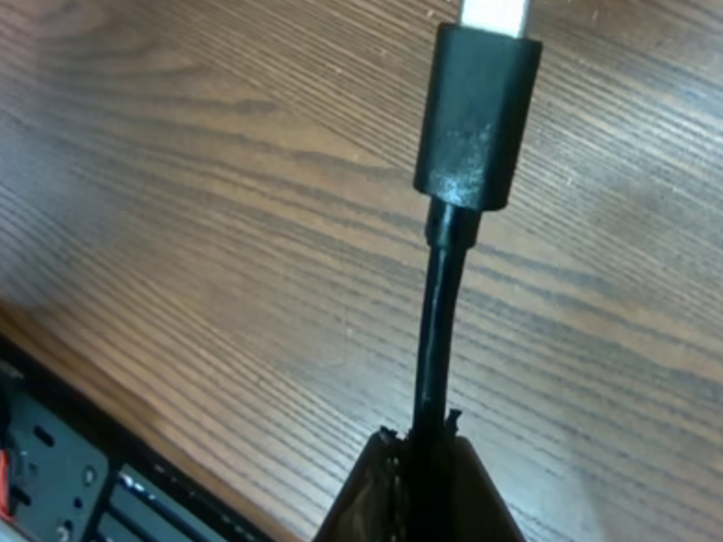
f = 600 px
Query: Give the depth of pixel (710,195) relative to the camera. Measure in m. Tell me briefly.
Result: The estimated depth of pixel (710,195) from the camera is 0.226 meters.
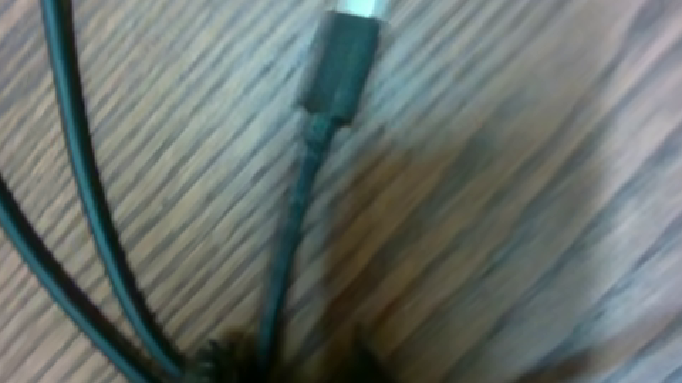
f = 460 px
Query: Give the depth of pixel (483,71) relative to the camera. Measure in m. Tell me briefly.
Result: The estimated depth of pixel (483,71) from the camera is 0.095 meters.
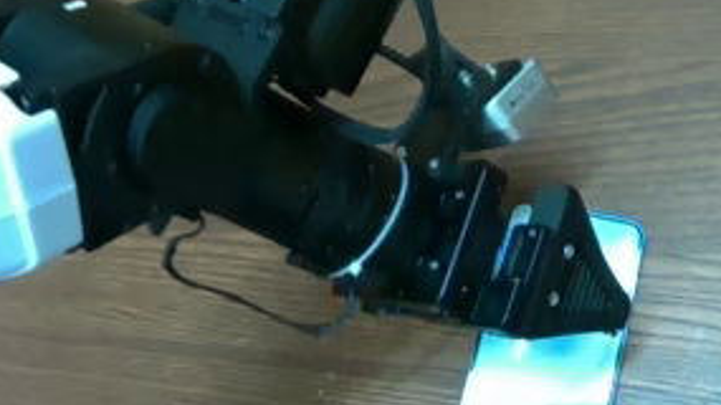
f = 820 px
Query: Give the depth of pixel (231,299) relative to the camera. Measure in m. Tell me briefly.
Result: The estimated depth of pixel (231,299) from the camera is 0.528 meters.
